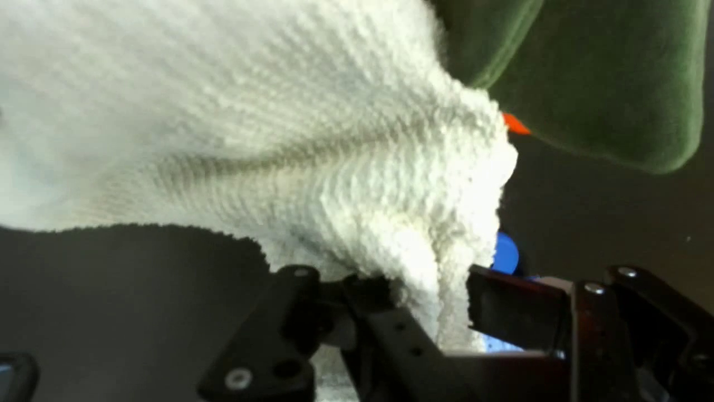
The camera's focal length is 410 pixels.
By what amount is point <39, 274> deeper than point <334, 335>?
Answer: Close to 3.2 inches.
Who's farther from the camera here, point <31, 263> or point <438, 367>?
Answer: That's point <31, 263>.
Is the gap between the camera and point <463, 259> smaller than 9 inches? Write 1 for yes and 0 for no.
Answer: 1
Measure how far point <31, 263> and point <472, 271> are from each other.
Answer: I'd say 8.1 inches.
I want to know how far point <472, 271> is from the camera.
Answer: Estimated at 5.2 inches.
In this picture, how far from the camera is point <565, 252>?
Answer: Maybe 10.0 inches.
